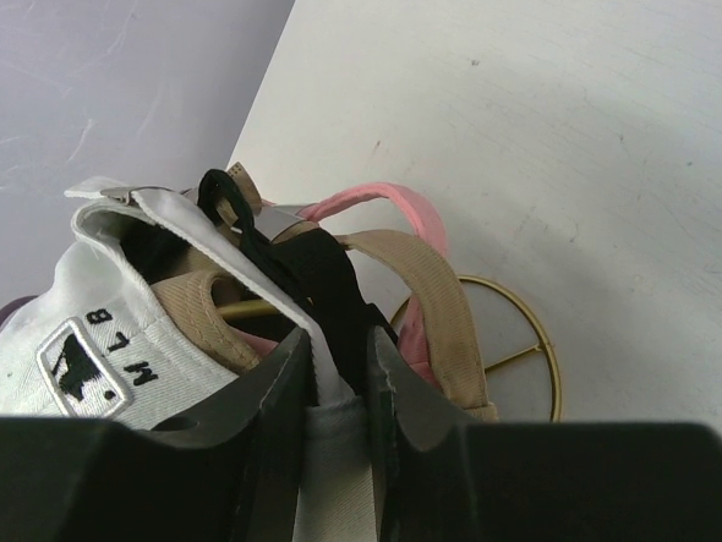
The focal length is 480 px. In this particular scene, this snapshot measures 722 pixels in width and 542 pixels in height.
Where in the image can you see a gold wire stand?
[531,349]

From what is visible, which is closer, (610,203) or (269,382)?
(269,382)

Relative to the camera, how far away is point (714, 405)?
0.22m

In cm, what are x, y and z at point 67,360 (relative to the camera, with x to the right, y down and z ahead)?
(-8.1, 2.5, 13.0)

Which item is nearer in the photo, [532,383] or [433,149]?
[532,383]

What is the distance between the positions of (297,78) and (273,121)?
0.177ft

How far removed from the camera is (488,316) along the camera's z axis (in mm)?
310

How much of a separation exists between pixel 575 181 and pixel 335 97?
0.25 m

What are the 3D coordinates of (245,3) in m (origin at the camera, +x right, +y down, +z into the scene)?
(-0.128, -0.297, 0.534)

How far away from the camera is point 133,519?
0.142ft

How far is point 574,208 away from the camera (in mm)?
276

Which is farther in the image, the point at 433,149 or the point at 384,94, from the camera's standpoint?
the point at 384,94

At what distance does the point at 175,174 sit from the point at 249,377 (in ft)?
1.93

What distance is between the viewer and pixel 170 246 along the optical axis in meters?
0.16

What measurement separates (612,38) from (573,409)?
20.9 centimetres

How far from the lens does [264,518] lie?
84mm

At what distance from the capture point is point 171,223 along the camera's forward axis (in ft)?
0.48

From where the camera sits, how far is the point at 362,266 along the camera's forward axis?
39.9 cm
